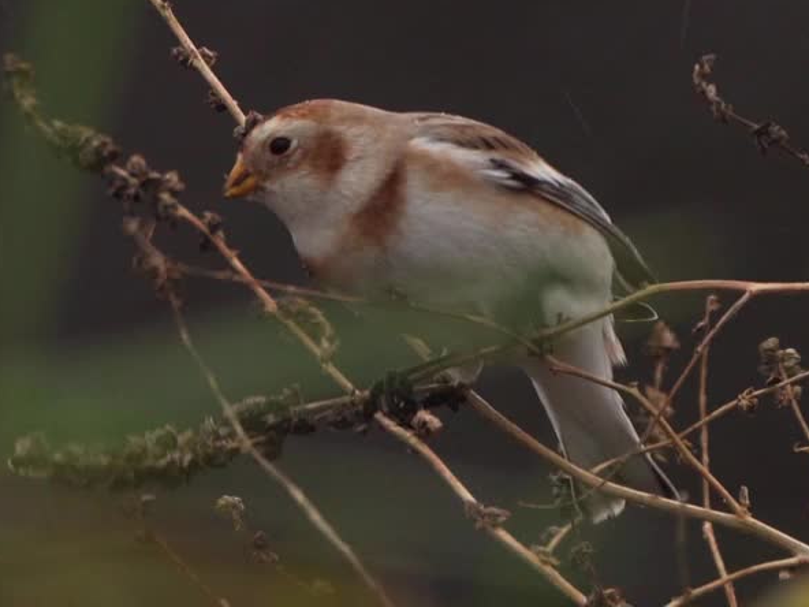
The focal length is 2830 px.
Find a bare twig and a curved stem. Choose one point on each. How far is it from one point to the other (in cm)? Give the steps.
Bare twig: at (383, 419), depth: about 78.3 cm
Curved stem: at (645, 496), depth: about 79.8 cm
Offset across the image: about 7.8 cm
Depth offset = 79.8 - 78.3 = 1.5 cm
Total distance = sqrt(offset across the image^2 + depth offset^2) = sqrt(7.8^2 + 1.5^2) = 7.9 cm
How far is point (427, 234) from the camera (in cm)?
113.4
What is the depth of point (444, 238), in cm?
113.4
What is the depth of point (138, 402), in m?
0.547
